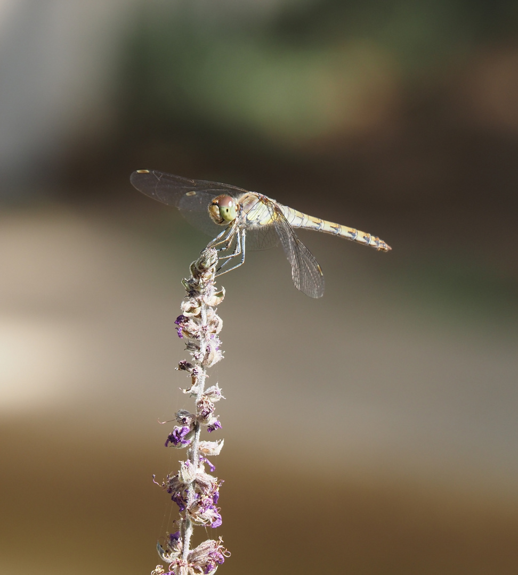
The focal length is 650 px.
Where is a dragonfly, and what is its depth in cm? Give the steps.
Pixel: (247, 222)
Endpoints: (130, 179), (388, 250)
Span in the image = sqrt((388 - 130)**2 + (250 - 179)**2) = 268 px
Real span ~ 4.8 cm
Distance from the camera = focal length * real span / span in the image = 650 * 4.8 / 268 = 11.6 cm
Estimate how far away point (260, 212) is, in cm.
11.4
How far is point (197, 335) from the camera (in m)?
0.07
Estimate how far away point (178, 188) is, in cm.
13.0
